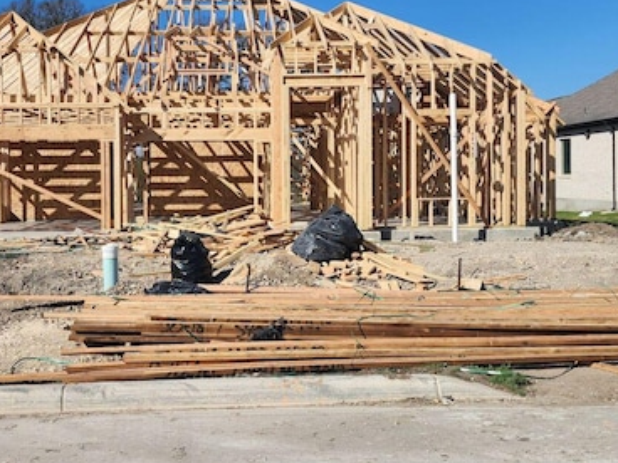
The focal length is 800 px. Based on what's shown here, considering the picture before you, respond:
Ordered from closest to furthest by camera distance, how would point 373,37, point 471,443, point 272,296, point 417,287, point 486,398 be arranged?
point 471,443, point 486,398, point 272,296, point 417,287, point 373,37

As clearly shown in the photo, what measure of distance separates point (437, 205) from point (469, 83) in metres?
3.90

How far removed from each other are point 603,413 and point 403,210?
11539mm

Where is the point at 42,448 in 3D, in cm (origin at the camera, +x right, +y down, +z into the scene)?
(-179, 146, 539)

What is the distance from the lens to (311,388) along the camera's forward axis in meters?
6.61

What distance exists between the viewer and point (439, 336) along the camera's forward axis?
7570 mm

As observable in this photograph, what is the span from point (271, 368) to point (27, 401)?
2.01 metres

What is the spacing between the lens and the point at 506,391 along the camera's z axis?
22.3 feet

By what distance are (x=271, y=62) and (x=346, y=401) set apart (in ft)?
41.8

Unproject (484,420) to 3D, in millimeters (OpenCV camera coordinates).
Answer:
(1279, 1380, 6115)

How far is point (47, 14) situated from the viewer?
5999cm

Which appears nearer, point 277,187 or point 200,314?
point 200,314

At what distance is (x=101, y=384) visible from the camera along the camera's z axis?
6.52m

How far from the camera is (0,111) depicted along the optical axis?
60.6ft

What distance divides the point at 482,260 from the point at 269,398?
7.67m

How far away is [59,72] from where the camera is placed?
19.2 metres

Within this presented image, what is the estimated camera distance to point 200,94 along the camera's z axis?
2174 cm

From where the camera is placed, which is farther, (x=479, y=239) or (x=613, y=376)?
(x=479, y=239)

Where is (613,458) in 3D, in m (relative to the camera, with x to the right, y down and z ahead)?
(1.92, 1.43, 5.35)

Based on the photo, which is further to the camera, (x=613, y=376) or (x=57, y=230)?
(x=57, y=230)

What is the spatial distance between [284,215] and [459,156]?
4.72 metres

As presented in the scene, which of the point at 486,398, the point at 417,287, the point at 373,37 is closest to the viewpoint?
the point at 486,398

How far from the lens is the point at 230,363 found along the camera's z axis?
6.97m
